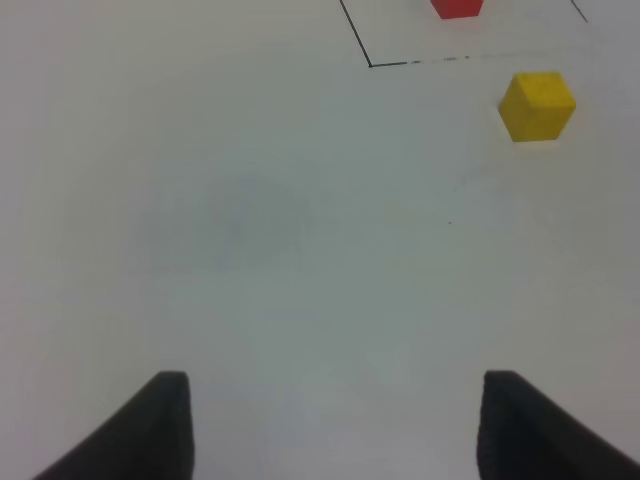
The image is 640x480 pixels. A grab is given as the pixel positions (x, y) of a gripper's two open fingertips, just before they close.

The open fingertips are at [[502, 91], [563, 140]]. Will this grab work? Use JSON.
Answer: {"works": true}

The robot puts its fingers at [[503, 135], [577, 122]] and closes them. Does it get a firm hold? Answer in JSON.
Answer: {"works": true}

